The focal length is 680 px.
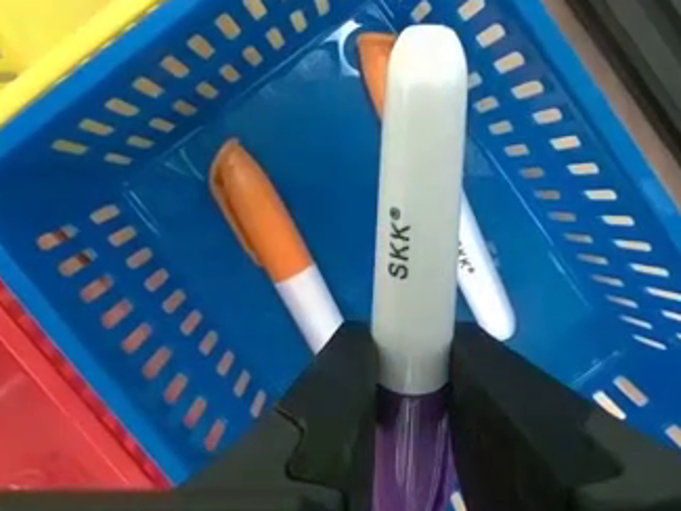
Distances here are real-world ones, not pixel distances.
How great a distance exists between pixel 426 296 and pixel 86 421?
8.3 centimetres

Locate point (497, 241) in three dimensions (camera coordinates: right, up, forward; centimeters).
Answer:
(4.3, 0.4, 18.7)

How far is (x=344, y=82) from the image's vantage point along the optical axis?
17.9 centimetres

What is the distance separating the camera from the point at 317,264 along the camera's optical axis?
18.7 cm

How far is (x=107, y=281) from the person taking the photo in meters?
0.15

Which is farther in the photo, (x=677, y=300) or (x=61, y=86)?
(x=677, y=300)

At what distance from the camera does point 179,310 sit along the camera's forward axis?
17.5cm

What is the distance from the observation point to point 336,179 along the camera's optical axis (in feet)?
0.60

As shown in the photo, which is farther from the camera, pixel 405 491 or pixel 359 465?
pixel 405 491

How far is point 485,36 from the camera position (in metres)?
0.14

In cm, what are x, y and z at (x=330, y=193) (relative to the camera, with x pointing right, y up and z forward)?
(-0.3, 1.7, 18.4)

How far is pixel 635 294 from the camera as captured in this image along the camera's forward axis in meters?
0.17

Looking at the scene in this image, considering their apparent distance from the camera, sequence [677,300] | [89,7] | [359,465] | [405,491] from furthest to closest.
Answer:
1. [89,7]
2. [677,300]
3. [405,491]
4. [359,465]

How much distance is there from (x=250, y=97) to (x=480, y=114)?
0.199 ft

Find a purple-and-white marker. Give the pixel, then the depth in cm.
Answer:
[413, 246], 8.9 cm

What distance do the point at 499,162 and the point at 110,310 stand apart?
105 mm

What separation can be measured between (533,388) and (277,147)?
0.384ft

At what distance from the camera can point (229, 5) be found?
0.13 meters
